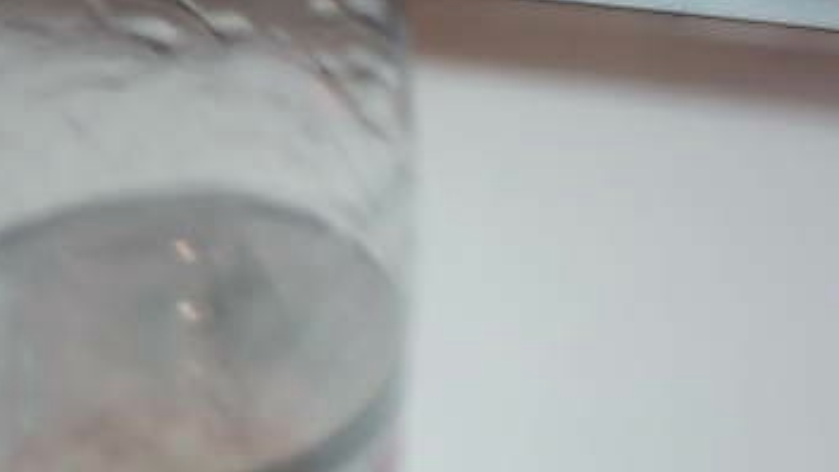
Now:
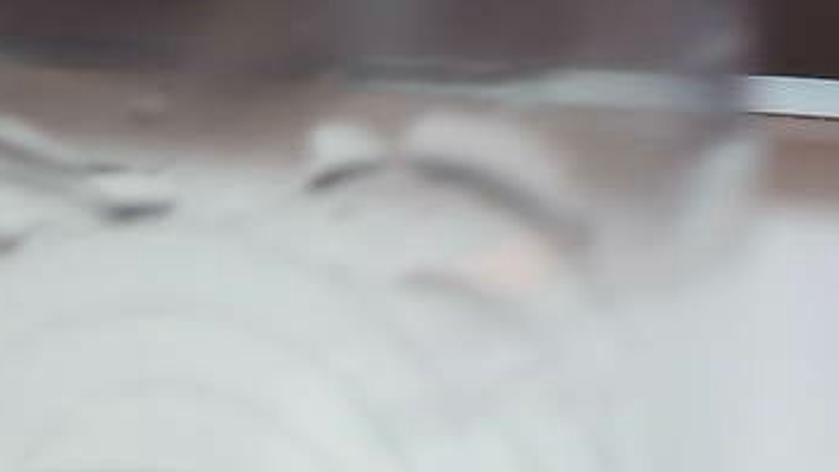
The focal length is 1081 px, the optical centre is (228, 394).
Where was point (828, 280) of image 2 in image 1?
[807, 173]
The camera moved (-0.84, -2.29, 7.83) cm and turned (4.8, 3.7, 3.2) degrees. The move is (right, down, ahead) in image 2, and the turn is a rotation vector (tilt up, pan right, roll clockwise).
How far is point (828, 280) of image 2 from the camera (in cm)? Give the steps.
In image 1: (807, 173)
Lens distortion: small
Without the rotation = (807, 173) rotated by (-4.8, -3.7, -3.2) degrees = (703, 243)
Shift in x = 703 - 828 = -125 px
Pixels from centre = 703 - 228 = 475 px
Depth = (focal length * move right - pixels from centre * move ahead) / shift = (1081 * (-0.84) - 475 * 7.83) / (-125) = (-908.04 - 3719.25) / (-125) = -4627.29 / (-125) = 37.0 cm
